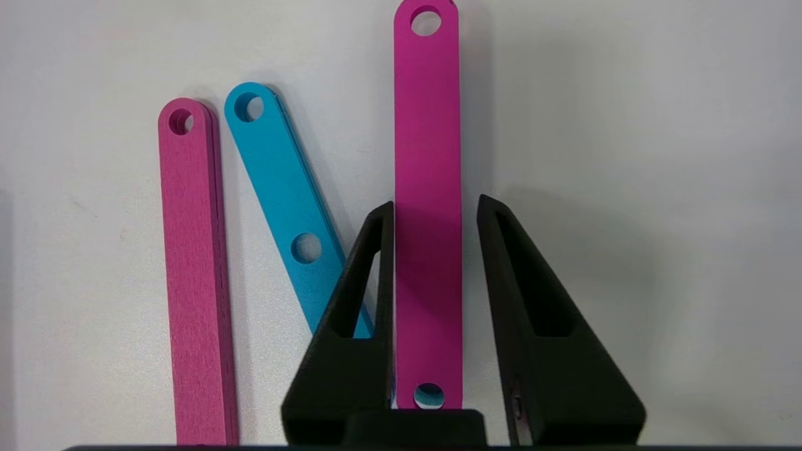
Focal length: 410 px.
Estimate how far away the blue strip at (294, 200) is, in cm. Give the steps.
Real size ≈ 1.9 cm
Endpoints: (263, 213), (318, 191)
Size in pixels = √((318 - 263)² + (213 - 191)²) = 59 px
Depth = focal length · real size / size in pixels = 410 · 1.9 / 59 = 13.2 cm
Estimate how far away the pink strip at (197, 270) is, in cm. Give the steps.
Real size ≈ 2.0 cm
Endpoints: (166, 273), (228, 269)
Size in pixels = √((228 - 166)² + (273 - 269)²) = 62 px
Depth = focal length · real size / size in pixels = 410 · 2.0 / 62 = 13.2 cm
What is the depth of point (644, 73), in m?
0.127
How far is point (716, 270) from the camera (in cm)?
12.2
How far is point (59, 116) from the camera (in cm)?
15.1
